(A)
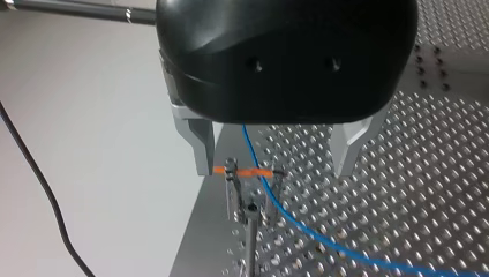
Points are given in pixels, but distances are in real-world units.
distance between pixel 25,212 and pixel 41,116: 144 millimetres
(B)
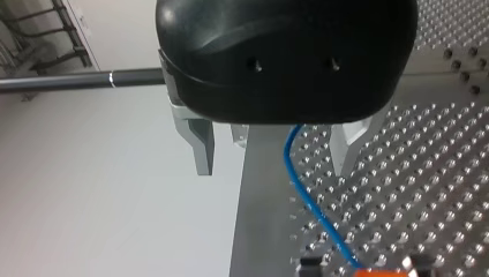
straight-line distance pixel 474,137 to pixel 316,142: 151 millimetres
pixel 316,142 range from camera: 366 millimetres
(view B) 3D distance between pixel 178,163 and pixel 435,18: 1022 millimetres
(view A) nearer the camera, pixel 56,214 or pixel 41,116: pixel 56,214
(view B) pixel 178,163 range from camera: 1361 millimetres
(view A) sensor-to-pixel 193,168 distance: 406 millimetres
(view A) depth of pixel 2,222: 371 millimetres
